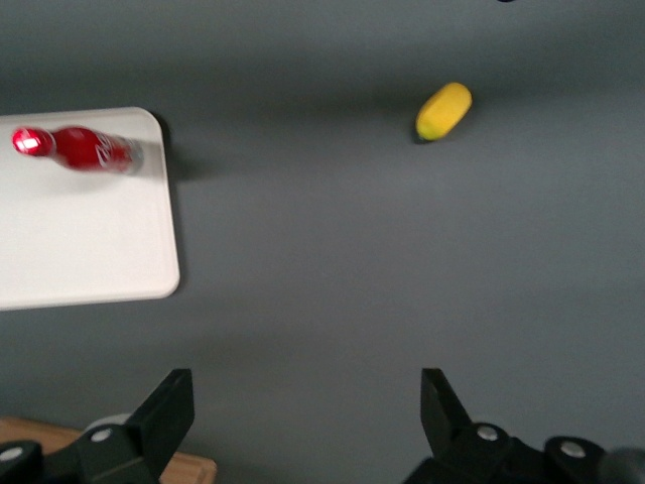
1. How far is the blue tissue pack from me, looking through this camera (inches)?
Not in frame
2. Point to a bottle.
<86, 147>
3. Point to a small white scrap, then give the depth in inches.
No small white scrap in view
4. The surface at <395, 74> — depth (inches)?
21.3 inches
